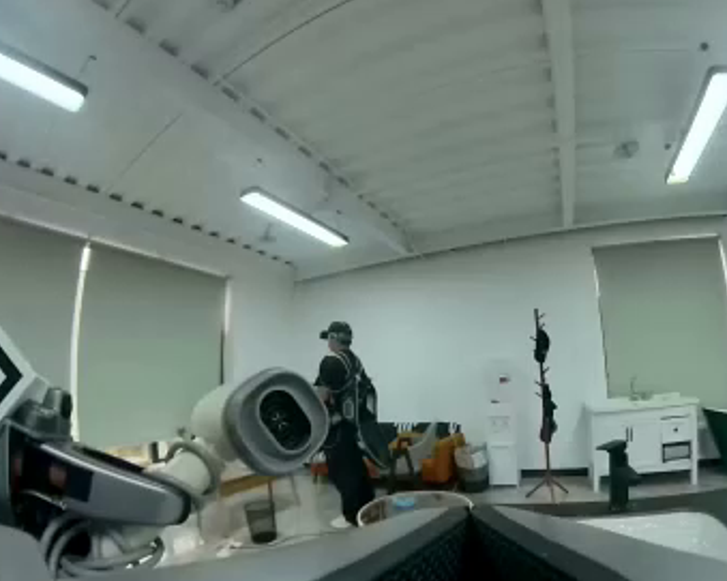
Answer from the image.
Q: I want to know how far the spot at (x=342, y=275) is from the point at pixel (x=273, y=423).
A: It's about 4.24 m.
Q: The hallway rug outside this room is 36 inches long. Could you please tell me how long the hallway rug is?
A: 36 inches
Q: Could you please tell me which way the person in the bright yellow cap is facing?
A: The person's cap is actually dark rather than bright yellow, and they are facing left.
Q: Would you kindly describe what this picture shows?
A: A robot arm is in the foreground of a bright white-walled room, where a person in dark clothes stands near some seating, with a coat rack and a white cabinet further to the right.
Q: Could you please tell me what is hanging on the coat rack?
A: Dark items that look like caps
